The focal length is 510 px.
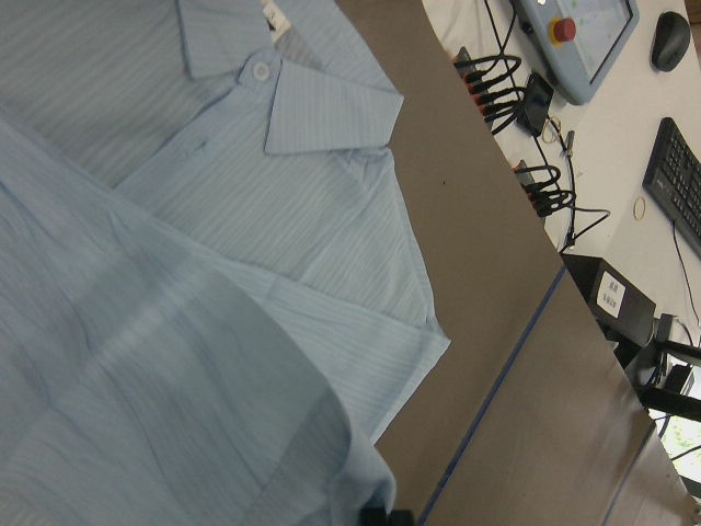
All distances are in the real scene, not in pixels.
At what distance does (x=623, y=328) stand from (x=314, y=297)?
0.617 m

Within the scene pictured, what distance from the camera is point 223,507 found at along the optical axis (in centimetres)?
26.7

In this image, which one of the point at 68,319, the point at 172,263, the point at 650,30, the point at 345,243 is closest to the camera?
the point at 68,319

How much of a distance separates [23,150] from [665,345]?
960 millimetres

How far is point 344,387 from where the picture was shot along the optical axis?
0.400m

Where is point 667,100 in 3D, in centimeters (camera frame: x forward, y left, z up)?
(94.9, -59.2, 31.0)

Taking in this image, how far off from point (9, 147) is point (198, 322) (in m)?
0.128

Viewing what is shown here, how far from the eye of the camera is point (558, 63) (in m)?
0.665

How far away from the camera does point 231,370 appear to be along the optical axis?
0.899ft

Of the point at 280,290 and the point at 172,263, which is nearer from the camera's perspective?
the point at 172,263

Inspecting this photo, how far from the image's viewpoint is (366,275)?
40.6 cm

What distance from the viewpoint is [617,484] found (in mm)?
761

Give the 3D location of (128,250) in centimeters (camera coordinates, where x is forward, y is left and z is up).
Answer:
(29.0, 12.6, 0.9)

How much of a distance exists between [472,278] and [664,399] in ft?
2.179

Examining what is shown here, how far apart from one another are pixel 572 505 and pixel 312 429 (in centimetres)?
60.1

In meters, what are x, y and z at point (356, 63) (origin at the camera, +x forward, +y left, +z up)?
(0.373, -0.004, 0.149)

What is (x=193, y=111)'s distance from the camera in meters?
0.305

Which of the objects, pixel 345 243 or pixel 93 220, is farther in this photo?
pixel 345 243

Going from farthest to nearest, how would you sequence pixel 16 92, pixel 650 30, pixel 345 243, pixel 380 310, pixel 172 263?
pixel 650 30 → pixel 380 310 → pixel 345 243 → pixel 172 263 → pixel 16 92

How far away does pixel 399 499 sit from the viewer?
1.516 ft

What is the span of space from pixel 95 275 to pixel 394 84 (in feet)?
0.848

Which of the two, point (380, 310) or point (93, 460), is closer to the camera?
point (93, 460)

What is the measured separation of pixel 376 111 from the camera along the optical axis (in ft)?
1.254
